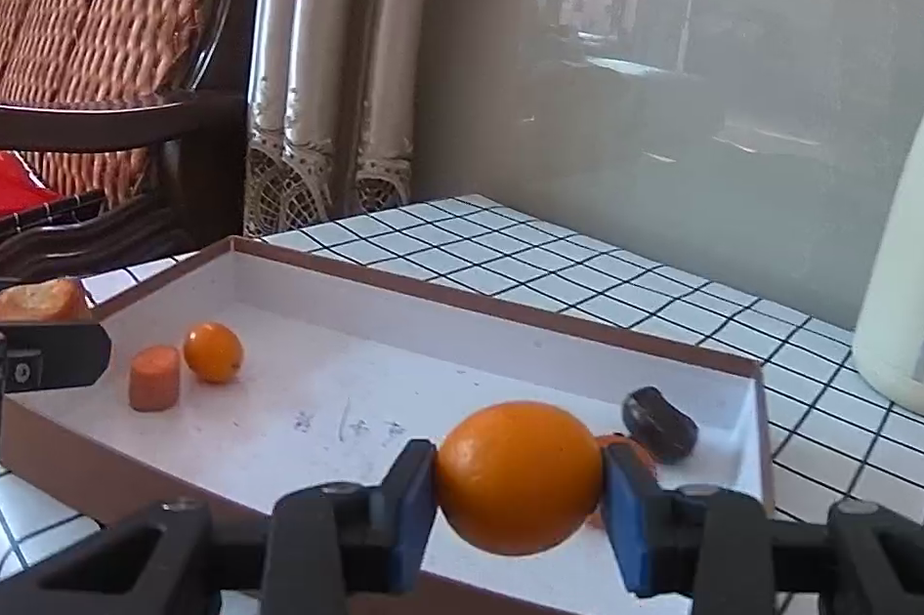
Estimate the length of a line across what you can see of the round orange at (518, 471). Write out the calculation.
Real span ≈ 3.0 cm
Opposite edges: (518, 401), (518, 554)
Span in the image = 554 - 401 = 153 px
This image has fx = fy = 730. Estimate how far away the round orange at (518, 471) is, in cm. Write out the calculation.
Distance = focal length · real span / span in the image = 730 · 3.0 / 153 = 14.3 cm
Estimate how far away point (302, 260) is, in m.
0.439
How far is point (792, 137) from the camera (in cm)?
59.5
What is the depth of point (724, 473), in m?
0.352
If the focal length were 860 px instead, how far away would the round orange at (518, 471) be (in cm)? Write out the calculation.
Distance = focal length · real span / span in the image = 860 · 3.0 / 153 = 16.9 cm
